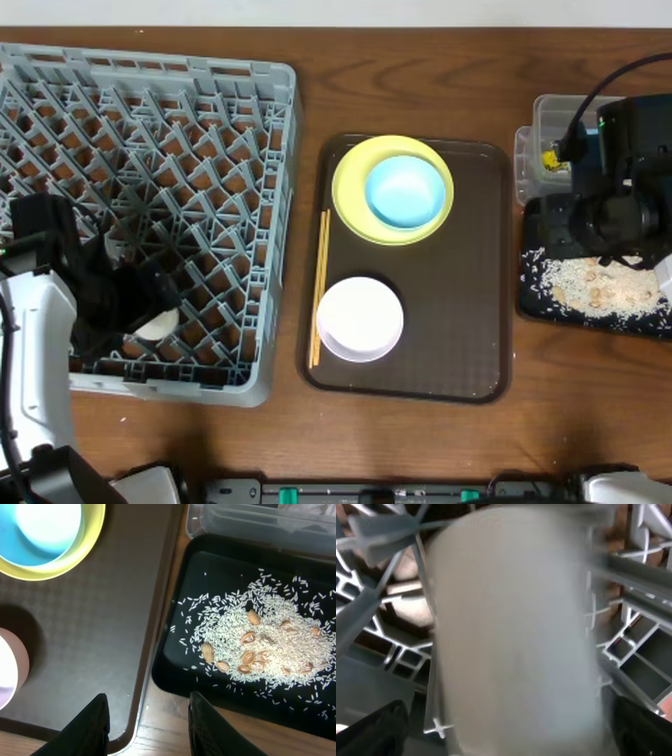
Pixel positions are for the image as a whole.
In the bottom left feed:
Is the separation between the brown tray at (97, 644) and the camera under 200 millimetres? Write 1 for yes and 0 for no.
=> 0
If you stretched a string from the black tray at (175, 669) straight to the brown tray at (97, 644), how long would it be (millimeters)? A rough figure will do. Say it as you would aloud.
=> One hundred eleven millimetres.
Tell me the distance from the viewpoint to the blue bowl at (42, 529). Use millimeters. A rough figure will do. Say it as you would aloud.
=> Two hundred eighty millimetres.
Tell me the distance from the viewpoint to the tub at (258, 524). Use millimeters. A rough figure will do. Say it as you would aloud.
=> Two hundred seventy-eight millimetres.
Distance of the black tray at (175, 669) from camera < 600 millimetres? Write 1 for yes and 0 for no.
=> 1
